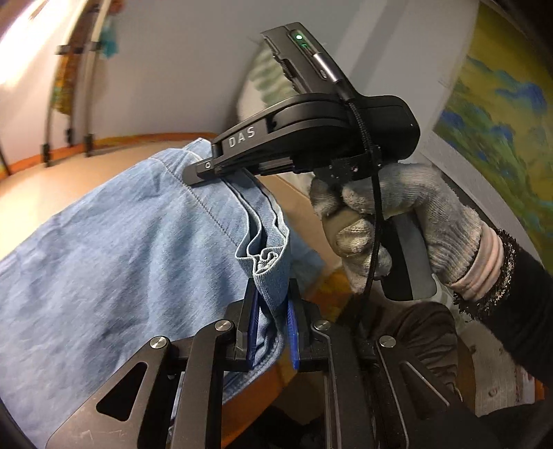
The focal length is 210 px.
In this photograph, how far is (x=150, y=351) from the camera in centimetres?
5.8

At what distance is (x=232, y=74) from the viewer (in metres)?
0.533

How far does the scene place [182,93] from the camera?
0.484 metres

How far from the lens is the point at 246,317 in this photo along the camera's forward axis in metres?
0.082

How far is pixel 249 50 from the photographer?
48.2cm

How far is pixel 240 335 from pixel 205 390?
0.029 meters

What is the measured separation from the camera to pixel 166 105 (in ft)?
1.583

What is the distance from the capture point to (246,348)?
0.220ft

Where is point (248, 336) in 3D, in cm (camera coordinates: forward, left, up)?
(7.2, 0.9, -4.0)

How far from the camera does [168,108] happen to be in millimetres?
495

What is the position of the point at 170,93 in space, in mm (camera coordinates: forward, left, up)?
(459, 288, 385)

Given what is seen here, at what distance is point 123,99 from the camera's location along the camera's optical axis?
0.368 meters

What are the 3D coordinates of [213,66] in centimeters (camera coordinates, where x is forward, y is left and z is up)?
(47.0, 17.3, 47.8)

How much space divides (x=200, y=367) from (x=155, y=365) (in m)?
0.017
